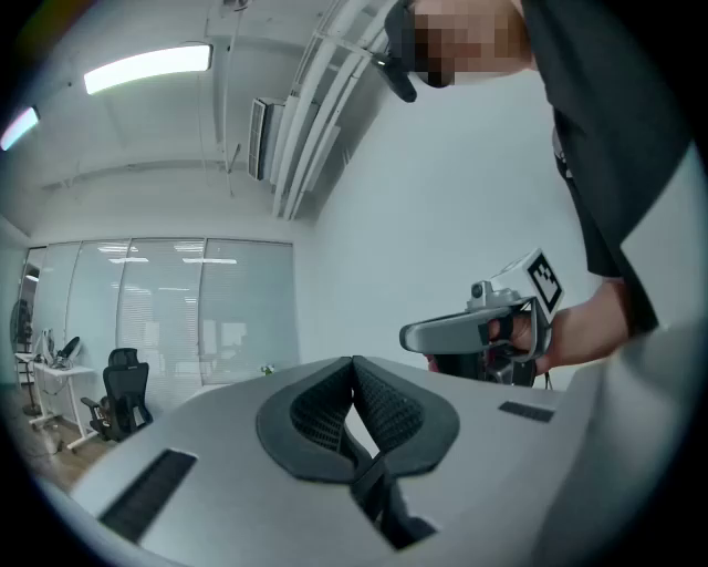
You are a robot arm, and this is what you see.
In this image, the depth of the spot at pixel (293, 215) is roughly 80.0 inches.
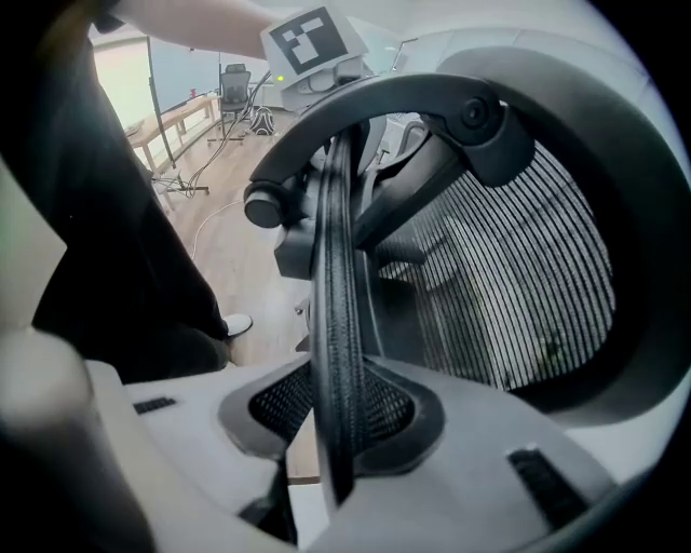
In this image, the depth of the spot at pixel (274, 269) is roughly 43.4 inches.
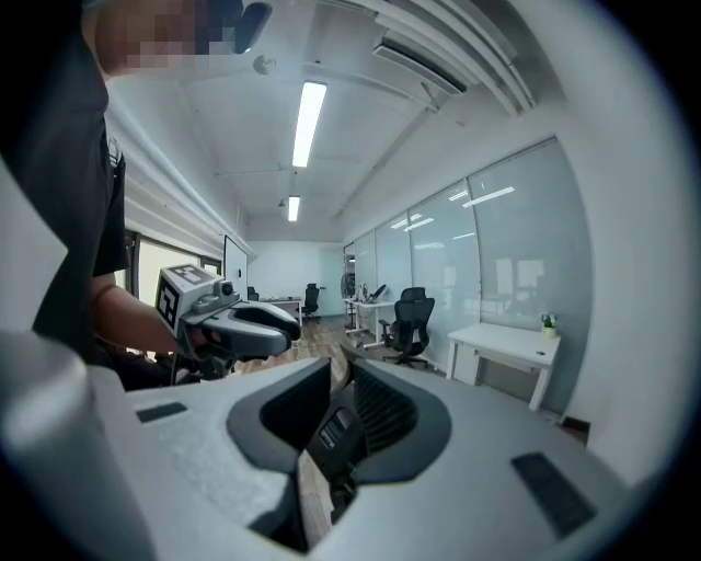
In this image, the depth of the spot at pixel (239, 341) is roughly 5.3 inches.
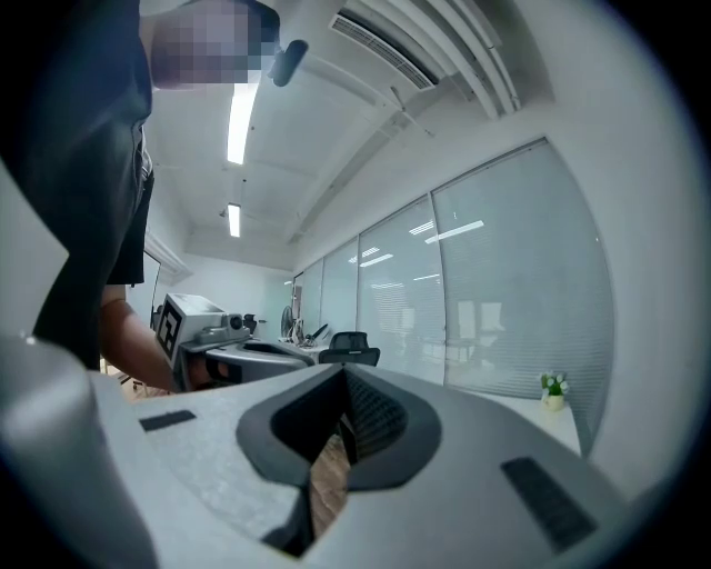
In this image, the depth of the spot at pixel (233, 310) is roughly 142.0 inches.
